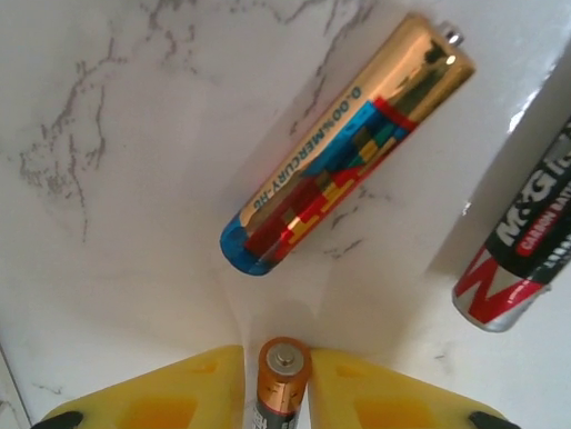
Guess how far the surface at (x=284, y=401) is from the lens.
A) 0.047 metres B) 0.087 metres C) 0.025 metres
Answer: B
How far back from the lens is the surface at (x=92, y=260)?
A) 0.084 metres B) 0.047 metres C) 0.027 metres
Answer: A
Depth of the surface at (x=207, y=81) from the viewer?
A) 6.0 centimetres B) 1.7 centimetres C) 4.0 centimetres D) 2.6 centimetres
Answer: A
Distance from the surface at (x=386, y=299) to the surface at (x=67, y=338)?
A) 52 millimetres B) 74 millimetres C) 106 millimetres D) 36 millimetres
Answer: B
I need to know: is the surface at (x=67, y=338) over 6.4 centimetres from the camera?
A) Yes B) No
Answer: A
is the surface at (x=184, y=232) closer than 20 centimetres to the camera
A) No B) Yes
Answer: B
